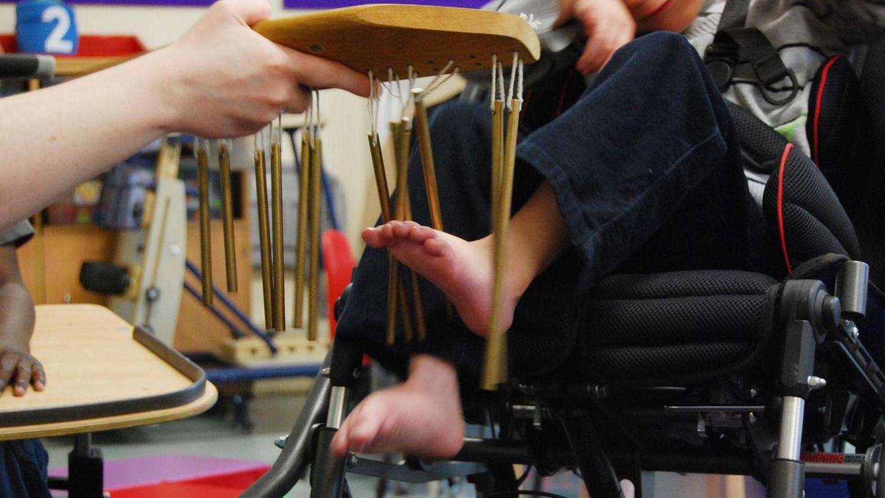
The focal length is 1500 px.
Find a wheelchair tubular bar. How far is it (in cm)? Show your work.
Location: (617, 457)
Opposite edges: (458, 454), (752, 467)
Size in the image = sqrt((752 - 458)^2 + (467 - 454)^2) = 294 px
Real size: about 31.8 cm
Distance from the camera = focal length * real size / size in the image = 1500 * 31.8 / 294 = 162.2 cm
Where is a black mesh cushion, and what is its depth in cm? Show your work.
Location: (675, 324)
Opposite edges: (579, 341), (769, 308)
Size in the image = sqrt((769 - 579)^2 + (341 - 308)^2) = 193 px
Real size: about 18.5 cm
Distance from the camera = focal length * real size / size in the image = 1500 * 18.5 / 193 = 143.8 cm
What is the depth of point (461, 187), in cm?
153.8
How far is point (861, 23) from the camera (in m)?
1.729
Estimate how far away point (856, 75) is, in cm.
180.5
